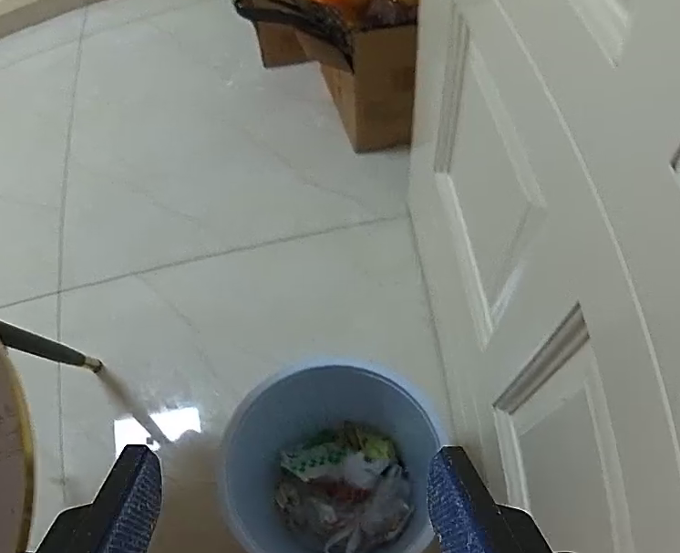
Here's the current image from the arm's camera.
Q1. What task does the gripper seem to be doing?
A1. It seems to be reaching for the bin, perhaps to pick it up or move it.

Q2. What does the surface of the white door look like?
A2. It has recessed rectangular panels with molded edges.

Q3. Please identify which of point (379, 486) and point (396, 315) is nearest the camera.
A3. Point (379, 486).

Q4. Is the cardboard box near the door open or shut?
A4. Open

